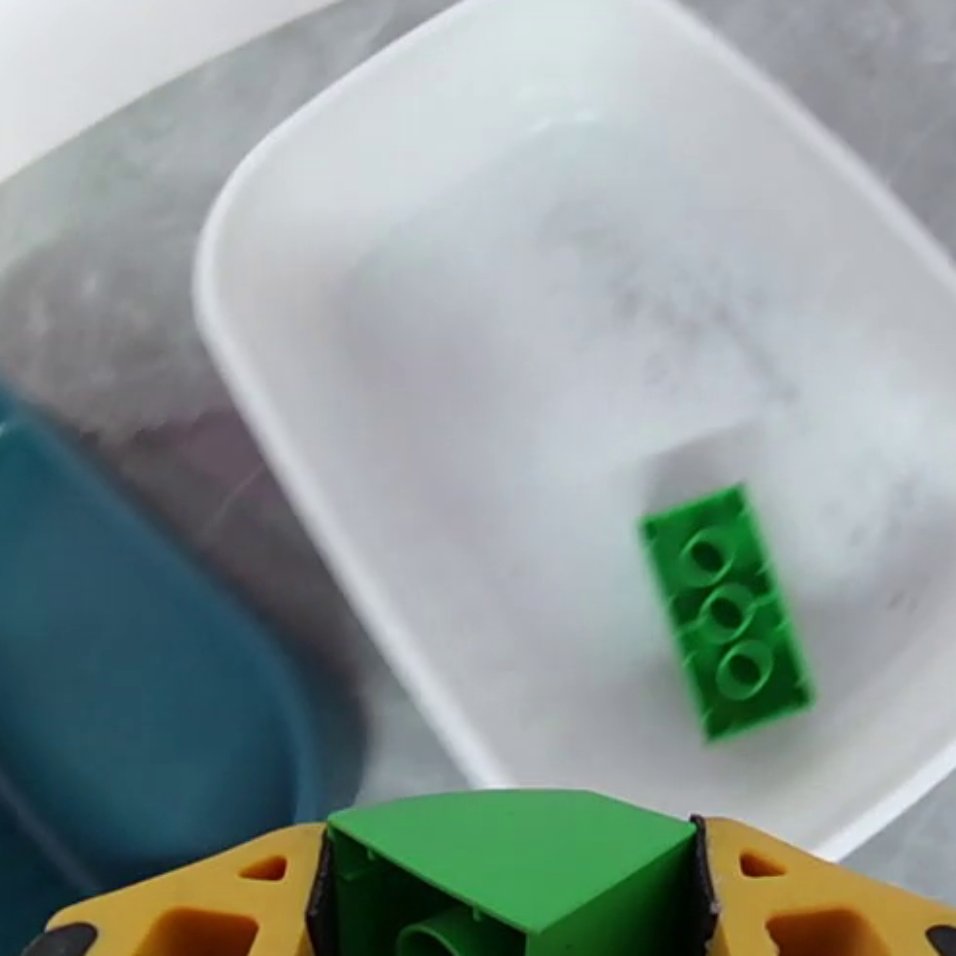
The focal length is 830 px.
Tapping the small green brick at pixel (737, 648) on its right edge sends it which way, toward the centre or away from the centre of the image?
toward the centre
Which would less easily pass through a narrow gap, the white tray at pixel (549, 284) or the small green brick at pixel (737, 648)?
the white tray
Which one would be too big for the other's tight-fitting case, the white tray at pixel (549, 284) or the small green brick at pixel (737, 648)?
the white tray
Which way should the gripper drift, right or left, to steer clear of the small green brick at pixel (737, 648)?
left
